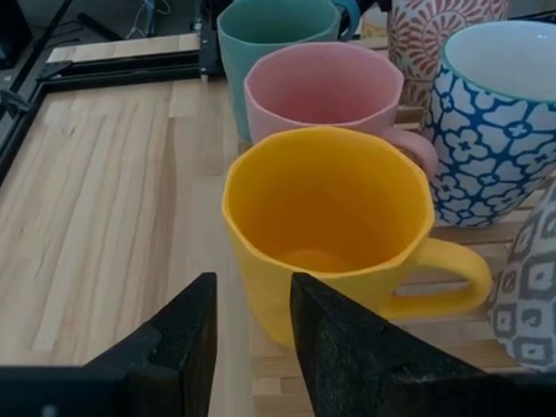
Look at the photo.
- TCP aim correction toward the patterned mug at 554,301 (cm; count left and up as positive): [-13.0, -3.2]
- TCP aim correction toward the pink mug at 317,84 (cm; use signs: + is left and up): [-5.0, 5.4]
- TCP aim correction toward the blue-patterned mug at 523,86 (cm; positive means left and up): [-16.1, 5.3]
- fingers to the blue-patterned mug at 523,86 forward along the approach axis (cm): 14.4
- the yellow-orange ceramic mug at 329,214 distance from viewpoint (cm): 22.7
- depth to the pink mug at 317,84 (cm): 25.9
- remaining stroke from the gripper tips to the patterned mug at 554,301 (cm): 5.0
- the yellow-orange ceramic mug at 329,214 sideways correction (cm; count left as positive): -4.9
